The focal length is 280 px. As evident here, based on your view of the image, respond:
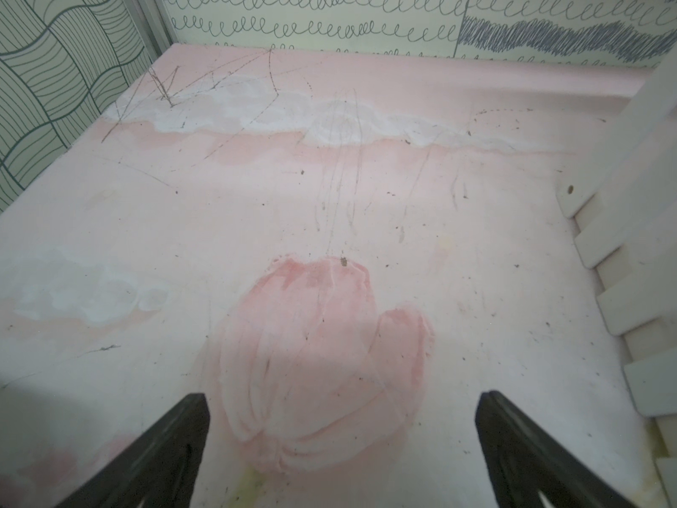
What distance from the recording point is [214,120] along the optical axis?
0.27m

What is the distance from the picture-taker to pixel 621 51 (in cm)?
32.8

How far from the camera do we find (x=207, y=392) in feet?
0.47

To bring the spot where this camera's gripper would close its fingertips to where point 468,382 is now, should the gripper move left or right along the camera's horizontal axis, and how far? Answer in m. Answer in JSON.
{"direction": "right", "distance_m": 0.063}

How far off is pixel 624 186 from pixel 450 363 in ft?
0.47

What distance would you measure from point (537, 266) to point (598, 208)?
0.05m

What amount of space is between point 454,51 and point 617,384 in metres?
0.37

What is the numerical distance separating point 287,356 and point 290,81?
0.27m

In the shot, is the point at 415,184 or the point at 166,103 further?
the point at 166,103

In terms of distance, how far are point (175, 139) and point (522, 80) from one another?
0.35m

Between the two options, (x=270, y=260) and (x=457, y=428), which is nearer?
(x=457, y=428)

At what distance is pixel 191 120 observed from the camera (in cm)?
26.8

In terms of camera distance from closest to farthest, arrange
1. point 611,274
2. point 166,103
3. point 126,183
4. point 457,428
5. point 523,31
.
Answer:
point 457,428 → point 611,274 → point 126,183 → point 166,103 → point 523,31

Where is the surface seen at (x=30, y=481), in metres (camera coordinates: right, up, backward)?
(-0.132, -0.092, -0.126)

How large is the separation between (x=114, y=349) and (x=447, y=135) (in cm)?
27.7

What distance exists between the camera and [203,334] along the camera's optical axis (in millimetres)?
158

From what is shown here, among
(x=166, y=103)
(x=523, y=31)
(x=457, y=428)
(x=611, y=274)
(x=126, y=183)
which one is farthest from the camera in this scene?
(x=523, y=31)

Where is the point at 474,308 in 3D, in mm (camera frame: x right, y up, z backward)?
(78, -29, -162)

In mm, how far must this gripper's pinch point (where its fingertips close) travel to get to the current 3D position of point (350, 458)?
47

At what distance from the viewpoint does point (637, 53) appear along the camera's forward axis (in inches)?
12.83

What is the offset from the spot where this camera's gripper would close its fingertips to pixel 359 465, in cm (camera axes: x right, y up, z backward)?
(0.8, -3.8, -2.9)

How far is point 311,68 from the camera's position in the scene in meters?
0.32

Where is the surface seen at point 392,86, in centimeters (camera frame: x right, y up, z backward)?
(5.6, 16.3, -29.2)

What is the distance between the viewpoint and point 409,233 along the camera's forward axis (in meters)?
0.19

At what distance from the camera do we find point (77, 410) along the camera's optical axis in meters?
0.14

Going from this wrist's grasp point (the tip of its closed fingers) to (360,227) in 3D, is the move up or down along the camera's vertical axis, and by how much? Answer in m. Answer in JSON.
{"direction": "up", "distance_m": 0.066}

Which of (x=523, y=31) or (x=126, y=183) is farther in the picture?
(x=523, y=31)
